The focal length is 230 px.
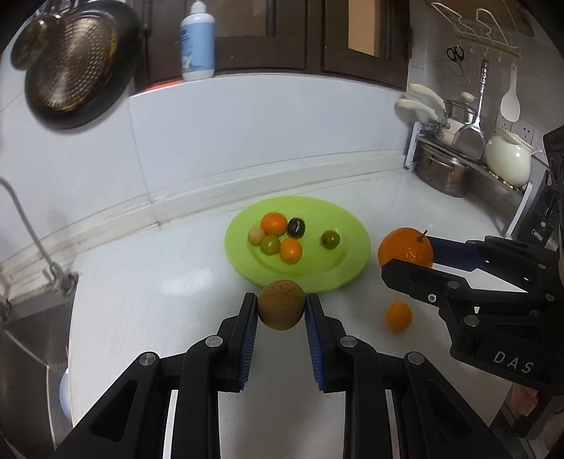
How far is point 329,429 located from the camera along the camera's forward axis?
0.142 m

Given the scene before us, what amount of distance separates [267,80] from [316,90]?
0.110 meters

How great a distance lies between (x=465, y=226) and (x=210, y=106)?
59.8 centimetres

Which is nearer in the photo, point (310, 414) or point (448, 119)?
point (310, 414)

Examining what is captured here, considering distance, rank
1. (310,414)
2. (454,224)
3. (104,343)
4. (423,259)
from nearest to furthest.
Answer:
(423,259) < (310,414) < (104,343) < (454,224)

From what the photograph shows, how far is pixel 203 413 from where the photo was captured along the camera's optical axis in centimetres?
4.1

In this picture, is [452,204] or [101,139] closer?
[101,139]

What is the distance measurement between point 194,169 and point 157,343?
0.980 ft

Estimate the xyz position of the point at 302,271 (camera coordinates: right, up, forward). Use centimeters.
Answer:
(2.8, -5.6, 29.7)

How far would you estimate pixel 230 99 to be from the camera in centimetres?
33.8

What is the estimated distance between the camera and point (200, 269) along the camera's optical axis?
303 millimetres

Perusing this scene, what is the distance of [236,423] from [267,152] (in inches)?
17.29

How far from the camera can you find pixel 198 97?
0.311 metres

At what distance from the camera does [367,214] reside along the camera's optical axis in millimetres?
418

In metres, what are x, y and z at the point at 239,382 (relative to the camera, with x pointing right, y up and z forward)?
(-0.014, -0.051, 0.061)

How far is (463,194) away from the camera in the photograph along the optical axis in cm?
51.5

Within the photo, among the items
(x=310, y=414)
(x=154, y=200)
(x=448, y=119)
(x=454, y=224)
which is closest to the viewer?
(x=310, y=414)

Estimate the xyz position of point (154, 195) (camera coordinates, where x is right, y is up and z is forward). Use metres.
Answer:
(-0.238, 0.066, 0.368)

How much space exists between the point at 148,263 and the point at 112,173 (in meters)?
0.175

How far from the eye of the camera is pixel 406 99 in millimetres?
498

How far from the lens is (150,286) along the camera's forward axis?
27.3cm

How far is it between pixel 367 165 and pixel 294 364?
0.525 meters

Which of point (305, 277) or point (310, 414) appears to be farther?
point (305, 277)
